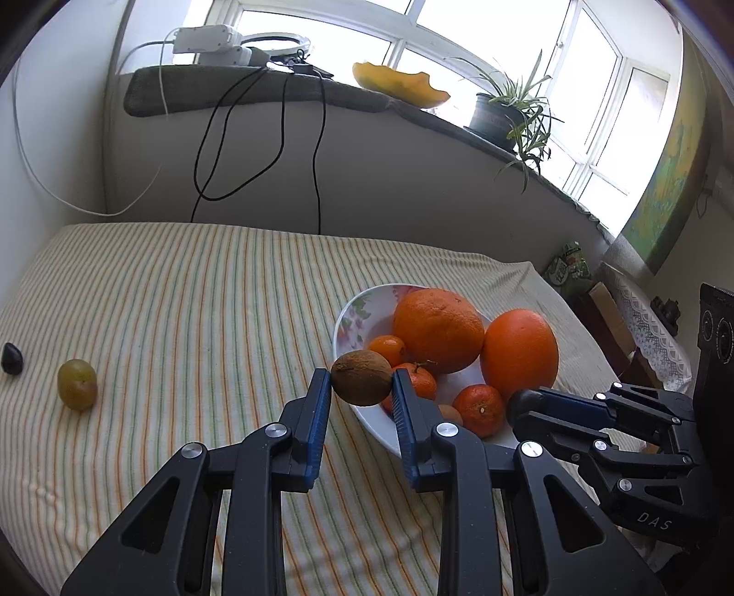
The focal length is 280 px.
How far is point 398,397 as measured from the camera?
0.099 meters

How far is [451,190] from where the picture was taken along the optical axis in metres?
0.510

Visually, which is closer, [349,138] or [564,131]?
[349,138]

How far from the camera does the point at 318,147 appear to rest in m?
0.384

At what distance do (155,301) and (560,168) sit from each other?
2244mm

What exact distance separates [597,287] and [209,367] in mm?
979

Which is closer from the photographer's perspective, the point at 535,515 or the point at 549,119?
the point at 535,515

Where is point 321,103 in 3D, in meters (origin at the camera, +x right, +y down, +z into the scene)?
(-0.059, -0.295, 0.335)

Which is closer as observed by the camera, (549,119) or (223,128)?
(223,128)

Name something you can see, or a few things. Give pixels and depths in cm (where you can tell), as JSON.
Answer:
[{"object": "brown kiwi-like fruit", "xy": [361, 377], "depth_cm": 11.1}, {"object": "small dark fruit", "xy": [12, 359]}, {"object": "striped cloth", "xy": [207, 298], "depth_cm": 20.9}, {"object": "green plum", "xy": [77, 384]}, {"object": "plant pot", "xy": [498, 119], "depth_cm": 44.9}, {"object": "white flowered bowl", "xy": [356, 317], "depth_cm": 21.0}]

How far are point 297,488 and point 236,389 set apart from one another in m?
0.117

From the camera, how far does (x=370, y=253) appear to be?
13.48 inches

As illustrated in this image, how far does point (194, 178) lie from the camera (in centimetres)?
30.6

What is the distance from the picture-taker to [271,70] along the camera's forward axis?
28.8 cm

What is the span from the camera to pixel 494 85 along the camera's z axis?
1.437 feet

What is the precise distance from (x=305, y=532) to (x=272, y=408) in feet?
0.267

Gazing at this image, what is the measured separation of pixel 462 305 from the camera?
0.654 ft

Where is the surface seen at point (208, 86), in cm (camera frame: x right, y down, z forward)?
(-21.9, -30.9, 26.6)
